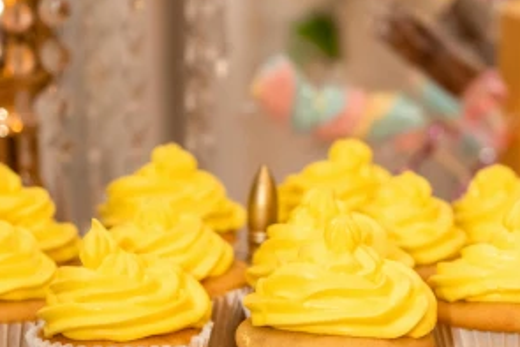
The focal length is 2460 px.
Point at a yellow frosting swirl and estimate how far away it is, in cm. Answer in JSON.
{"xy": [344, 291], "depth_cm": 86.1}
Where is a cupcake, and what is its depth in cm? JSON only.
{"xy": [337, 337], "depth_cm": 85.4}
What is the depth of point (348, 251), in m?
0.874
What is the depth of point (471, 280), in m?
0.903
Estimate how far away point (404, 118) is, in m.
1.254
